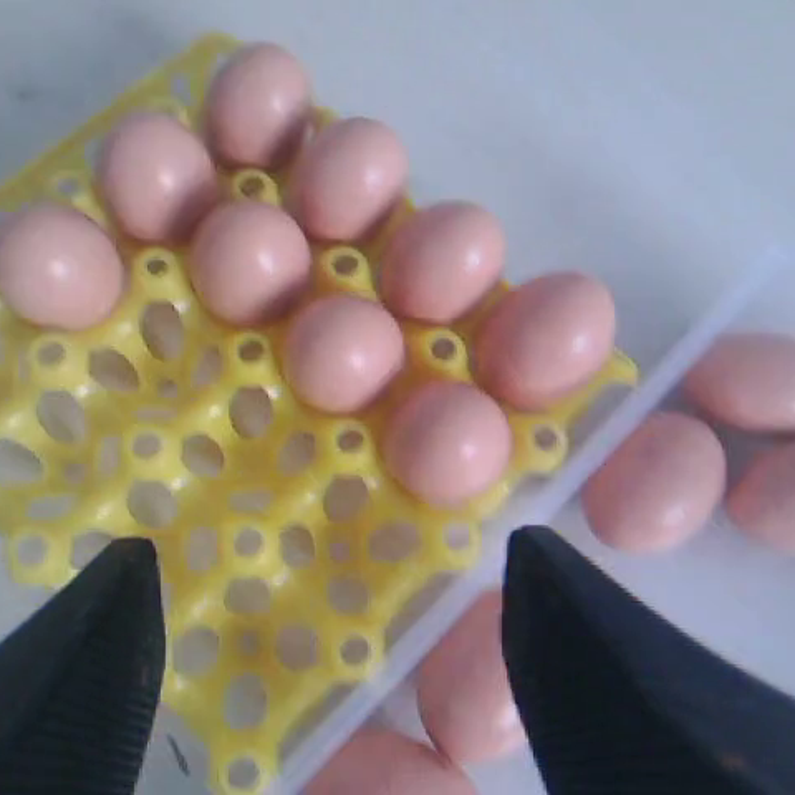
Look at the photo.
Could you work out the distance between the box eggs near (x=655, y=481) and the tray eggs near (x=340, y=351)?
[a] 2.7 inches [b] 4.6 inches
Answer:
b
